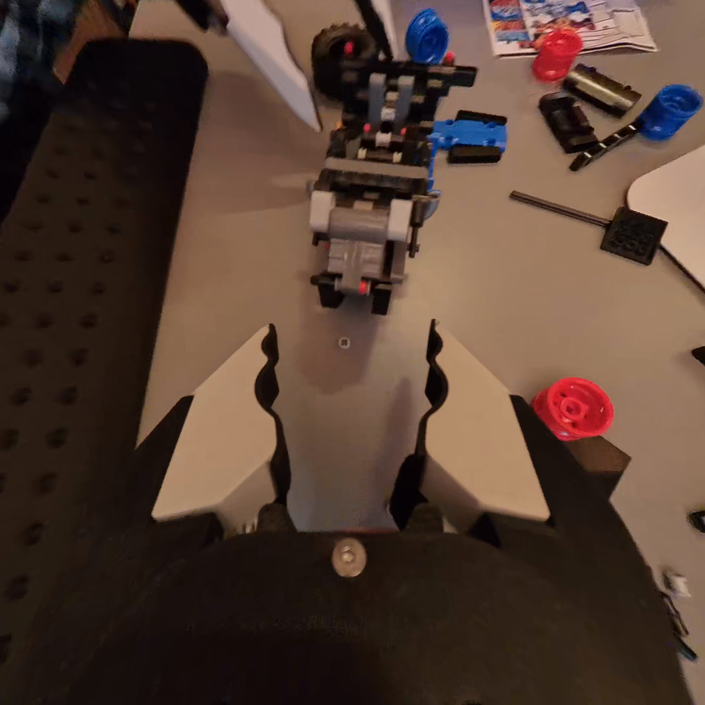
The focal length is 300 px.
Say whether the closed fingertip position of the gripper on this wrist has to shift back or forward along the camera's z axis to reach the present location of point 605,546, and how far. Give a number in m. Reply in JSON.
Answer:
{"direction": "back", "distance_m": 0.098}

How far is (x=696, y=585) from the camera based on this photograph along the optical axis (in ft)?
0.479

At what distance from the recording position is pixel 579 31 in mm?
272

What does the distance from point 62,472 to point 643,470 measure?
305mm

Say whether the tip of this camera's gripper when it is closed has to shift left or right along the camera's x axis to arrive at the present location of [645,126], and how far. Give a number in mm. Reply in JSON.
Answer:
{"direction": "right", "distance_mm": 227}

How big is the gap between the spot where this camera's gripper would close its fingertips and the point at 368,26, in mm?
184

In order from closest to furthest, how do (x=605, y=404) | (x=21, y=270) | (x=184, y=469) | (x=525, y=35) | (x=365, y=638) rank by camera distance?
(x=365, y=638) → (x=184, y=469) → (x=605, y=404) → (x=21, y=270) → (x=525, y=35)

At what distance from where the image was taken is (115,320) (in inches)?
6.82

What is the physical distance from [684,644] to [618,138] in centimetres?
31.1

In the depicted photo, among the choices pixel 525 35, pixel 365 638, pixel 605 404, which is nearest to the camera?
pixel 365 638

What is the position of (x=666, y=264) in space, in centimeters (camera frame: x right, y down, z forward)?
(21.4, -6.0, 20.1)

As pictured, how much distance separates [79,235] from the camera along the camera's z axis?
0.614 feet

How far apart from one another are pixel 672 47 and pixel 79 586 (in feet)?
1.651

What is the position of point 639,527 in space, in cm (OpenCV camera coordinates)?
(15.0, 9.1, 15.4)

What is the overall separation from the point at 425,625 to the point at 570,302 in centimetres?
21.3

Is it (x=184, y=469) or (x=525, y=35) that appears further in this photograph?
(x=525, y=35)

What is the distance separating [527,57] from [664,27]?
0.453 ft

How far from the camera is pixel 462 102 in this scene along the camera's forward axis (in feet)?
0.816

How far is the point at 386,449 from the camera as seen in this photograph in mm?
168

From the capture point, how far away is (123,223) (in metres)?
0.192

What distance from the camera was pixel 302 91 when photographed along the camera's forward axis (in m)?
0.175

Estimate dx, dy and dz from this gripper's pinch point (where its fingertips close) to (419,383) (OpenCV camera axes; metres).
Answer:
(0.040, 0.034, 0.027)

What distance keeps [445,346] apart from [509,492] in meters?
0.059

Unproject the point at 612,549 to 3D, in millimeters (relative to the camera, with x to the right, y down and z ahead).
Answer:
(48, 36, 54)

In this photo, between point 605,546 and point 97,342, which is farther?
point 97,342

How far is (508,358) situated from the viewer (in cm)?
18.3
